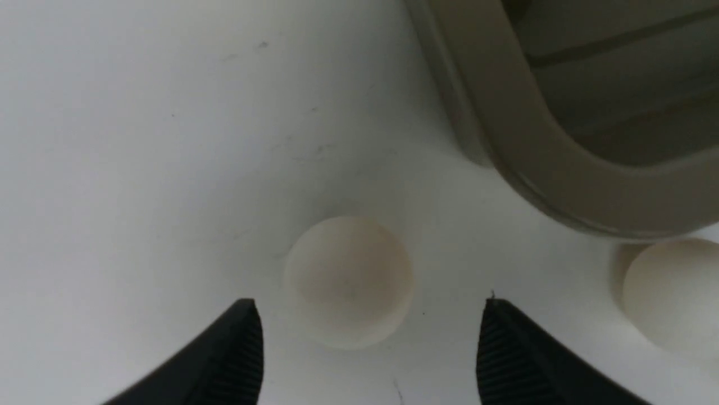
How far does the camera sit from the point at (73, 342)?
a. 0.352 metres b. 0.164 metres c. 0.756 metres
b
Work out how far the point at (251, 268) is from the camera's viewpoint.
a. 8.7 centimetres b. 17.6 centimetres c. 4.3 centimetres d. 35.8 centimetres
b
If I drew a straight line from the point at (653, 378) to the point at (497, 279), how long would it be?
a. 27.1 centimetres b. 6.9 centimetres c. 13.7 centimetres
b
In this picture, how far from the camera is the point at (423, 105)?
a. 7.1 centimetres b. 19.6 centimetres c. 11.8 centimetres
b
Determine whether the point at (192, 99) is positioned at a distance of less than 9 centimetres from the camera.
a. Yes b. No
b
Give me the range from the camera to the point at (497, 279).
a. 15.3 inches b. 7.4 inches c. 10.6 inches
b
